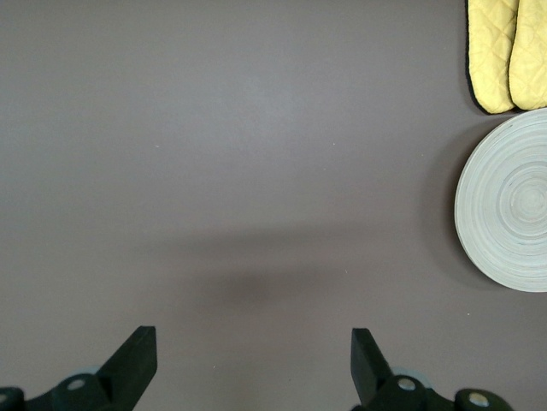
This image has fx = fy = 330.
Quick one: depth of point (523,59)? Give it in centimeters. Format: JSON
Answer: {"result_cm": 49.9}
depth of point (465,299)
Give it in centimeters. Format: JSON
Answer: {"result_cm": 57.7}
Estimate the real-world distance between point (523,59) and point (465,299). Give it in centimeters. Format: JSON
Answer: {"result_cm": 39.5}
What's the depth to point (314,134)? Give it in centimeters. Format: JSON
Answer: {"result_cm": 52.7}
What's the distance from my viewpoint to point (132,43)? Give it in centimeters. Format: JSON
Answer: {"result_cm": 49.9}
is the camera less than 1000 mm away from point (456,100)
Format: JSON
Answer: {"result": true}
